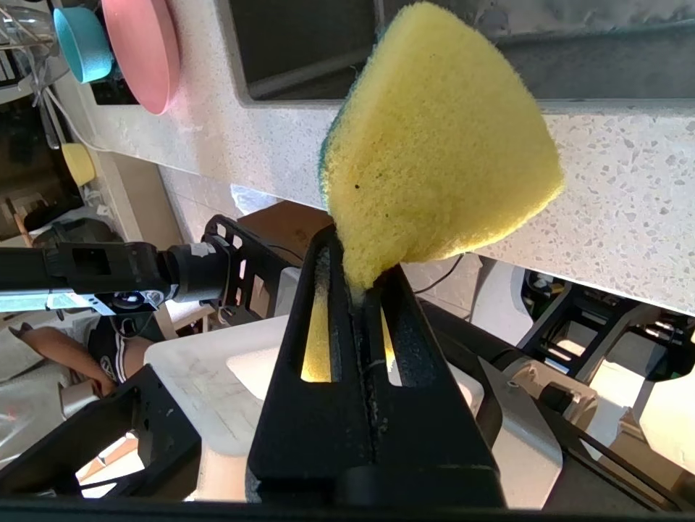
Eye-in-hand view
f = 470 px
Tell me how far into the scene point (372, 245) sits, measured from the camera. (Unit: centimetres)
Its depth is about 10.7 cm.
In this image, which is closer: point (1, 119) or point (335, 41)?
Point (335, 41) is nearer.
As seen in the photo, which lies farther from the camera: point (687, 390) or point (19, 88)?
Looks like point (19, 88).
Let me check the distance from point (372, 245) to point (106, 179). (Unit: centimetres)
130.3 cm
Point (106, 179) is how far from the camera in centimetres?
120.8 cm from the camera.
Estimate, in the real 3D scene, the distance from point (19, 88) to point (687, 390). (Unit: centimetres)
That's roughly 160.0 cm.
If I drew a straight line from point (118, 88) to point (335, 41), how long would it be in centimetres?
Just about 46.1 cm.
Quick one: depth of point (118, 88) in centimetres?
80.1 cm.
